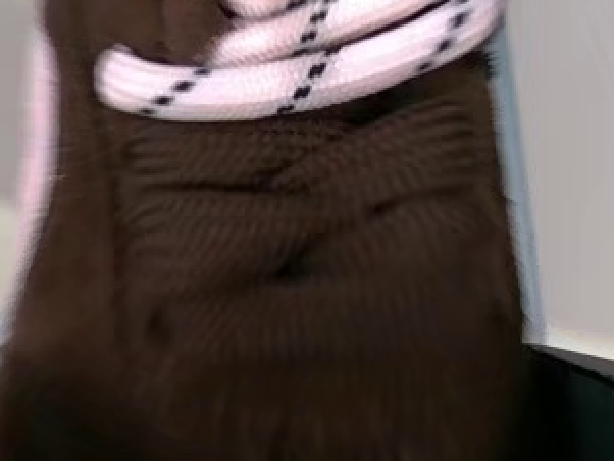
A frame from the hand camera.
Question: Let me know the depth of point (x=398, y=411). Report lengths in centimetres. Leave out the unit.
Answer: 8.8

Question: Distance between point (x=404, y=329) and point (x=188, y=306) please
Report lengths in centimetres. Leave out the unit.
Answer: 2.4

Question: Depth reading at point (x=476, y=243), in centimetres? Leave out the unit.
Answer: 9.5

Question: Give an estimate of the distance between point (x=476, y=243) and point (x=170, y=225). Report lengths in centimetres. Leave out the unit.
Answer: 3.4

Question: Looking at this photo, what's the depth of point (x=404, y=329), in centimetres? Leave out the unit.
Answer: 9.1

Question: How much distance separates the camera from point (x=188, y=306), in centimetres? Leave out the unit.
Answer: 9.1

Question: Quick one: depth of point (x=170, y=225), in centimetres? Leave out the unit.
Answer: 9.3

